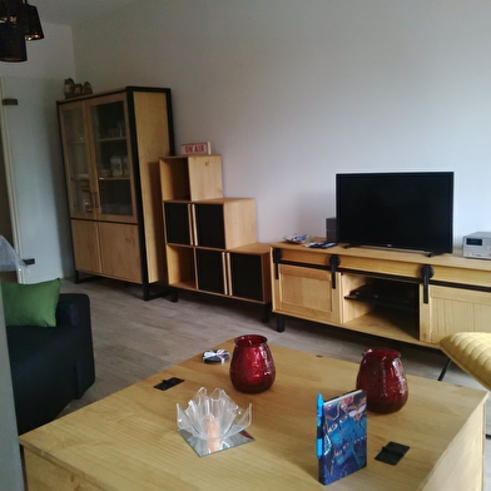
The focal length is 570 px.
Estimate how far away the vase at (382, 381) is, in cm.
149.3
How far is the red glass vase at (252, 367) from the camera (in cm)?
165.8
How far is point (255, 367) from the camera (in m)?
1.59
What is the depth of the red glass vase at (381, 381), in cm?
164.5
